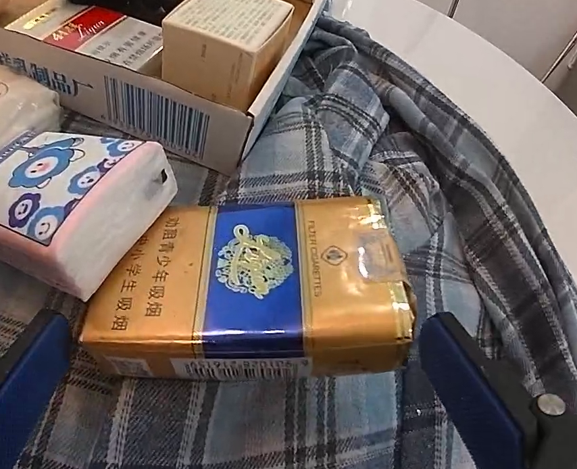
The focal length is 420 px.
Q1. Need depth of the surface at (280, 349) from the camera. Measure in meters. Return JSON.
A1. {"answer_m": 0.098}

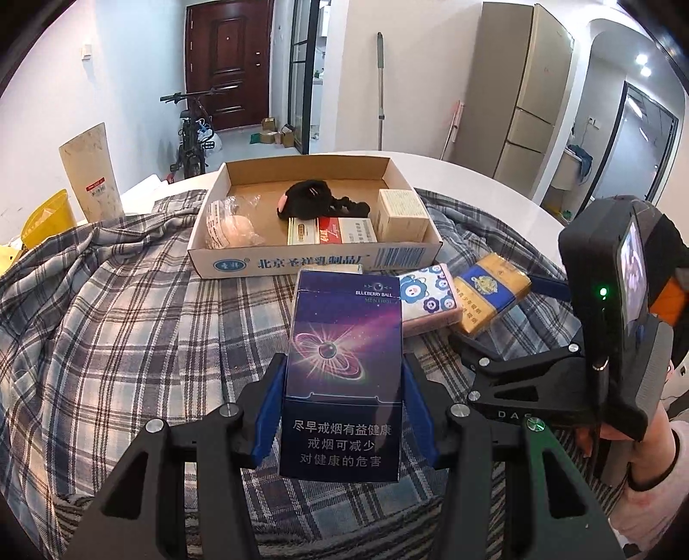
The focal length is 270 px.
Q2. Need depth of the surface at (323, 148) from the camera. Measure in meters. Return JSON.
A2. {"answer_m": 1.574}

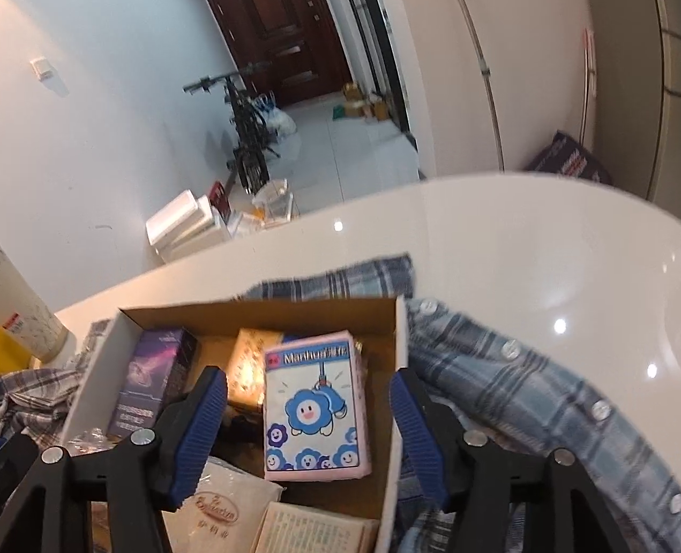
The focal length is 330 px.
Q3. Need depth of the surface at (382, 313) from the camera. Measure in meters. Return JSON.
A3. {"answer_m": 0.188}

